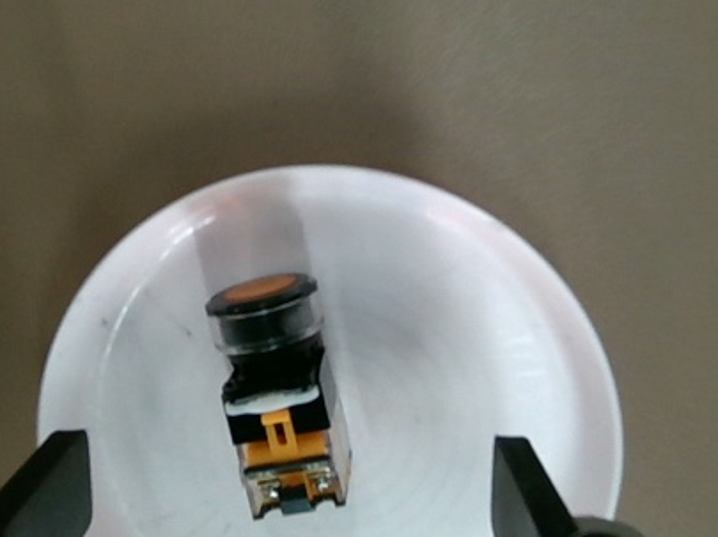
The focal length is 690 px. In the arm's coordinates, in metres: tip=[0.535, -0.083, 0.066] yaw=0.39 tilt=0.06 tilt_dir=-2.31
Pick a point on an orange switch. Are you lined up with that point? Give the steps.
Orange switch: pixel (272, 387)
Going straight down, the gripper lands at: (306, 413)
Gap right in the picture ≈ -0.009 m
Gap up in the picture ≈ 0.007 m
Picture right, in the arm's axes = (cos(yaw), sin(yaw)) = (cos(0.39), sin(0.39)) = (0.925, 0.380)
Picture up, in the arm's axes = (-sin(yaw), cos(yaw)) = (-0.380, 0.925)
Move = gap right × picture right + gap up × picture up = -0.009 × (0.925, 0.380) + 0.007 × (-0.380, 0.925) = (-0.011, 0.003) m
Goal = tip + move = (0.535, -0.083) + (-0.011, 0.003) = (0.524, -0.080) m
Length of the move = √((-0.011)² + 0.003²) = 0.011 m
Lined up (within 0.02 m)? 0.011 < 0.02, so yes
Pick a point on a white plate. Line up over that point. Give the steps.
White plate: pixel (481, 342)
Going straight down, the gripper lands at: (306, 413)
Gap right in the picture ≈ 0.052 m
Gap up in the picture ≈ 0.006 m
Picture right, in the arm's axes = (cos(yaw), sin(yaw)) = (cos(0.39), sin(0.39)) = (0.925, 0.380)
Picture up, in the arm's axes = (-sin(yaw), cos(yaw)) = (-0.380, 0.925)
Move = gap right × picture right + gap up × picture up = 0.052 × (0.925, 0.380) + 0.006 × (-0.380, 0.925) = (0.046, 0.025) m
Goal = tip + move = (0.535, -0.083) + (0.046, 0.025) = (0.581, -0.058) m
Length of the move = √(0.046² + 0.025²) = 0.052 m
Lined up to begin with (within 0.02 m)? 0.052 ≥ 0.02, so no
